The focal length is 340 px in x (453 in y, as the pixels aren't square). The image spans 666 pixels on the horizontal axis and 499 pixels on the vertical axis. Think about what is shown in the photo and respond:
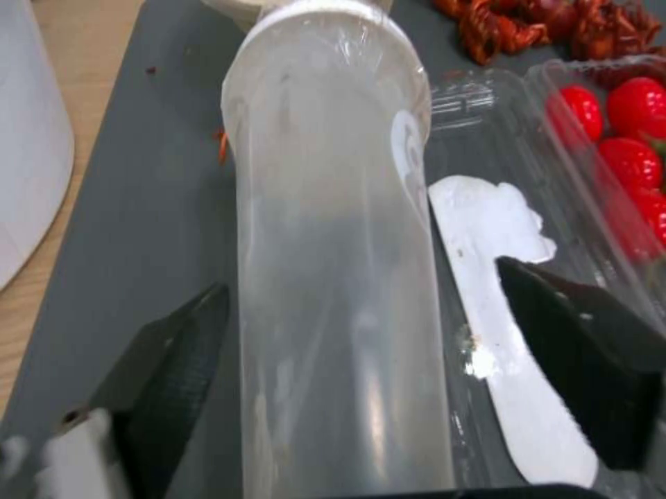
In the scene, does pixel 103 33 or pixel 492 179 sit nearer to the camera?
pixel 492 179

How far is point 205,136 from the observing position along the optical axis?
9.07 inches

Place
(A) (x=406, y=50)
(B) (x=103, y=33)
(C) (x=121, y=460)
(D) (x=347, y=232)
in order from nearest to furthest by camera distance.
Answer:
(C) (x=121, y=460) < (D) (x=347, y=232) < (A) (x=406, y=50) < (B) (x=103, y=33)

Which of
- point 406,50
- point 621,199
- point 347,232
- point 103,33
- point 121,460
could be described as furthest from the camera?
point 103,33

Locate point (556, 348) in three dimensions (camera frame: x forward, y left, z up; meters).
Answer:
(0.092, -0.061, -0.020)

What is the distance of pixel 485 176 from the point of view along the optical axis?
205mm

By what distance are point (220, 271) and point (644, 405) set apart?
16.7cm

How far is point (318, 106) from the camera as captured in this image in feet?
0.38

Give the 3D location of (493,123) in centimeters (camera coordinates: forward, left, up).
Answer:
(22.2, -10.5, 6.4)

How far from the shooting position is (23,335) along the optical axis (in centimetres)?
16.3

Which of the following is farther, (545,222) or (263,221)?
(545,222)

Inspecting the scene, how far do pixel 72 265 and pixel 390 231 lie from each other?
174mm

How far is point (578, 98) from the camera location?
21.0 centimetres

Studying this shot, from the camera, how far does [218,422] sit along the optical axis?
14.5 centimetres

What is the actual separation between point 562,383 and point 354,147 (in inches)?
3.10

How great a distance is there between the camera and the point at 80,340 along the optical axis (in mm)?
161

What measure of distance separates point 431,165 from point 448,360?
96mm

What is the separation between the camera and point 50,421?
14.4 cm

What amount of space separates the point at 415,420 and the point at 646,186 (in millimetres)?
179

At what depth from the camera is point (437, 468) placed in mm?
92

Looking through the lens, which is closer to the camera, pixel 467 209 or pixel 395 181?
pixel 395 181

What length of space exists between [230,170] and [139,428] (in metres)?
0.16

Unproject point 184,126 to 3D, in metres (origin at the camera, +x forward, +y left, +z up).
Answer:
(0.235, 0.103, 0.066)
